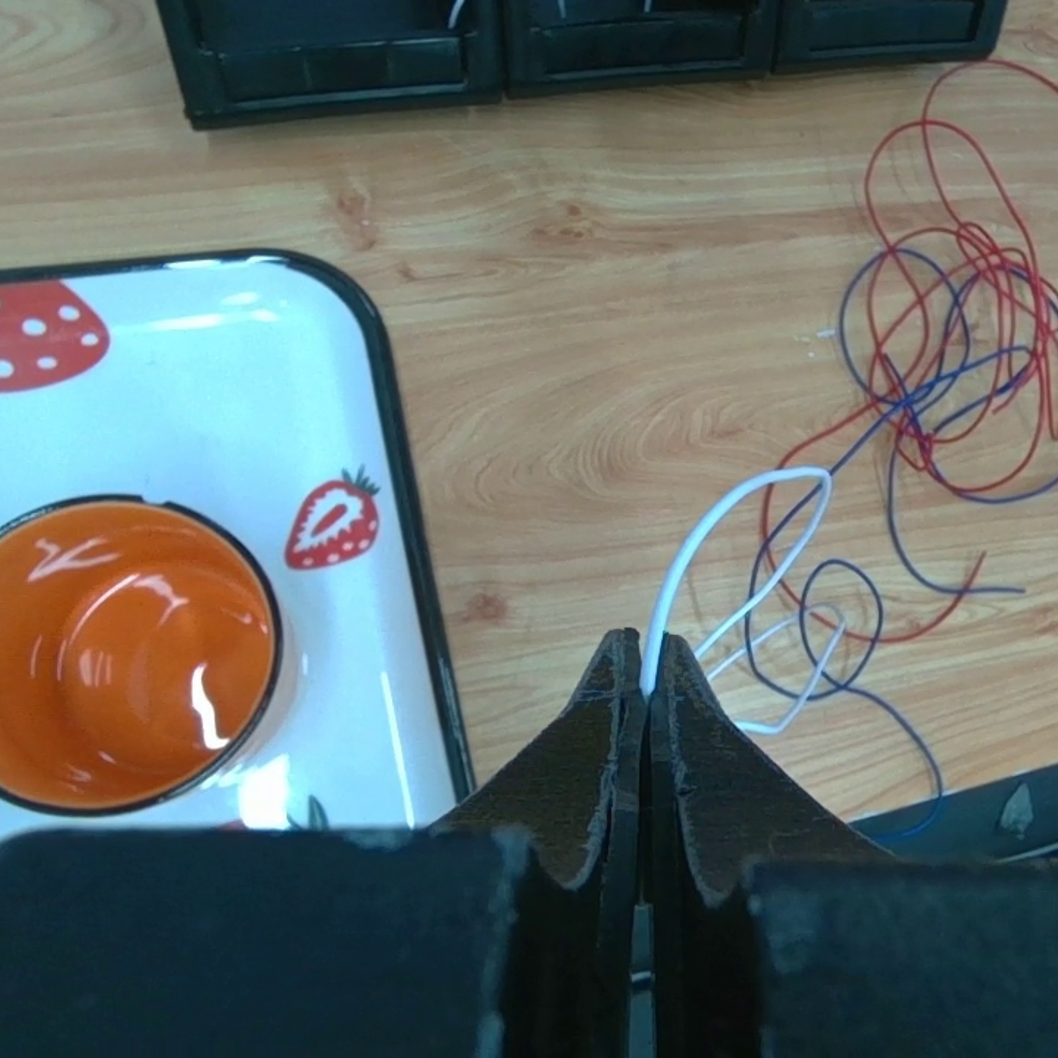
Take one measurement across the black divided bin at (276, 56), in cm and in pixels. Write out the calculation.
True size ≈ 11.9 cm
Opposite edges: (175, 63), (501, 63)
Size in pixels = 501 - 175 = 326 px
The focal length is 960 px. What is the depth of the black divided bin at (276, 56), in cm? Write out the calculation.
Depth = focal length * true size / size in pixels = 960 * 11.9 / 326 = 35.0 cm
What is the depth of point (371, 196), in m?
0.392
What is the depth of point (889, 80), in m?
0.473
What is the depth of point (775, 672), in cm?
40.0
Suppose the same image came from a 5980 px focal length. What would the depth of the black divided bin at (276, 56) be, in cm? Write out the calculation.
Depth = focal length * true size / size in pixels = 5980 * 11.9 / 326 = 218.3 cm
